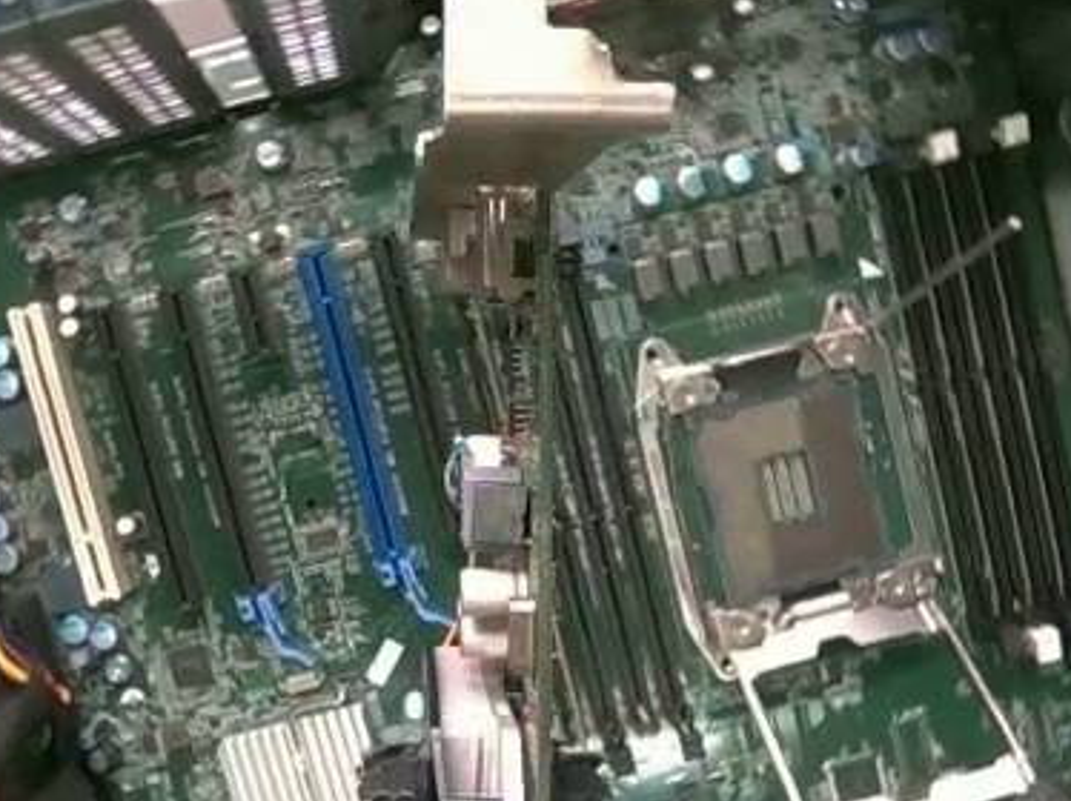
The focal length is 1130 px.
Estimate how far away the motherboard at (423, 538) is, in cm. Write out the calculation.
Real size ≈ 30.6 cm
Edge pixels: (56, 644), (1069, 353)
Apparent size = √((1069 − 56)² + (644 − 353)²) = 1054 px
Distance from the camera = focal length × real size ÷ apparent size = 1130 × 30.6 ÷ 1054 = 32.8 cm
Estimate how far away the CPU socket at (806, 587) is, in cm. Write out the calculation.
Real size ≈ 7.6 cm
Edge pixels: (689, 628), (933, 545)
Apparent size = √((933 − 689)² + (628 − 545)²) = 258 px
Distance from the camera = focal length × real size ÷ apparent size = 1130 × 7.6 ÷ 258 = 33.3 cm
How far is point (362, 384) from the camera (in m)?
0.325
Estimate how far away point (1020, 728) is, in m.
0.335
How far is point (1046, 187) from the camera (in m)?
0.322
